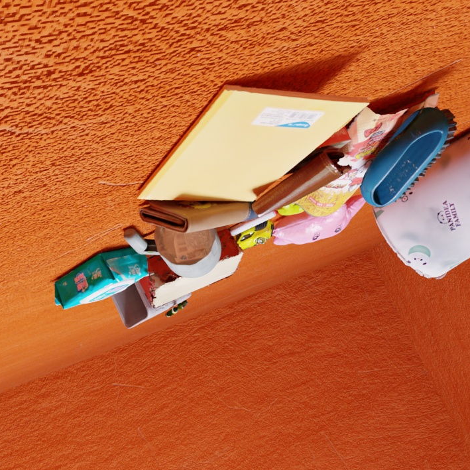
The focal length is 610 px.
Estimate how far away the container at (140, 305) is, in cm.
111.6
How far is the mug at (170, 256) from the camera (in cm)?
81.3
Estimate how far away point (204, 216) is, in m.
0.692
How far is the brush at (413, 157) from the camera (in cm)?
72.0
